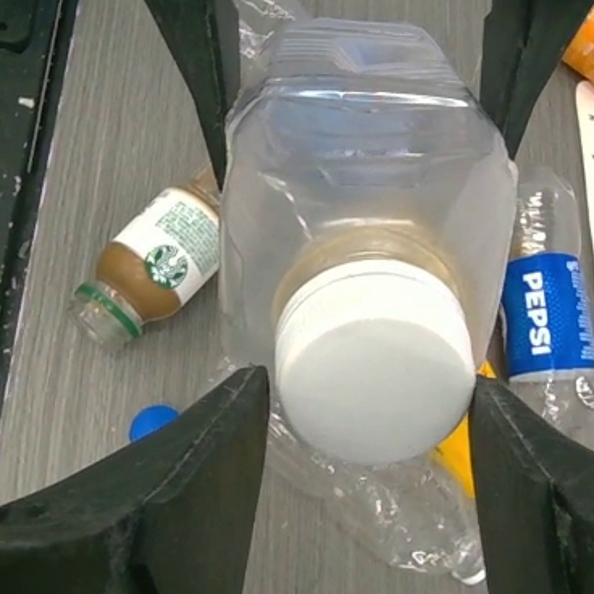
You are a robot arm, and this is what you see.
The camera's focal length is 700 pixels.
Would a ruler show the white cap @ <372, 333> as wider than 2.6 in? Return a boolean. false
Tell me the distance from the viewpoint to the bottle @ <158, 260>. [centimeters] approximately 37.2 cm
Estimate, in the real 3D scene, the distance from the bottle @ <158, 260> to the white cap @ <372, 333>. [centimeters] approximately 26.7 cm
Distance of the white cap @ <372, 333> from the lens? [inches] approximately 5.3 in
